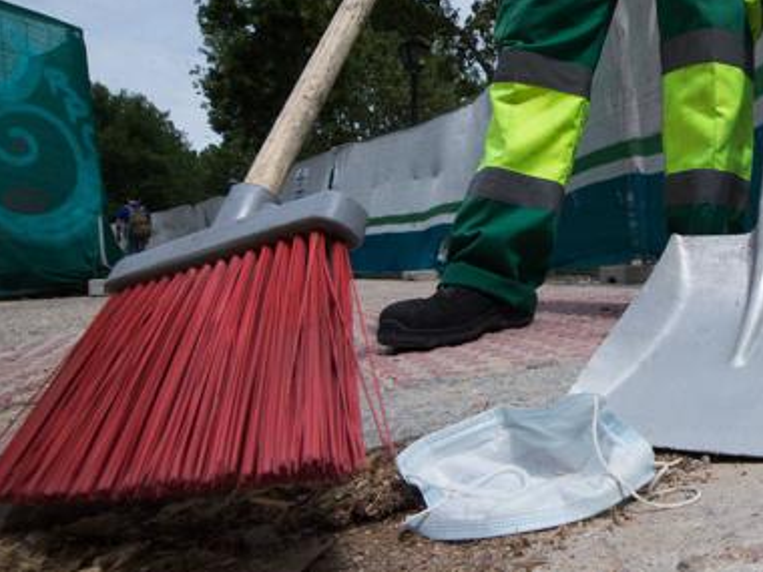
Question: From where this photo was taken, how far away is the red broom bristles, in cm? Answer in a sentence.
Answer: The distance from the camera to the red broom bristles is 64 cm.

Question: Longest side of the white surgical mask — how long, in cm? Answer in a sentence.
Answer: The maximum extent of the white surgical mask is roughly 19 cm.

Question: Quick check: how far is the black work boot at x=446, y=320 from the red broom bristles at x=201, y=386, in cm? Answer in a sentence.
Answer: The actual distance between the black work boot at x=446, y=320 and the red broom bristles at x=201, y=386 is close to 55 cm.

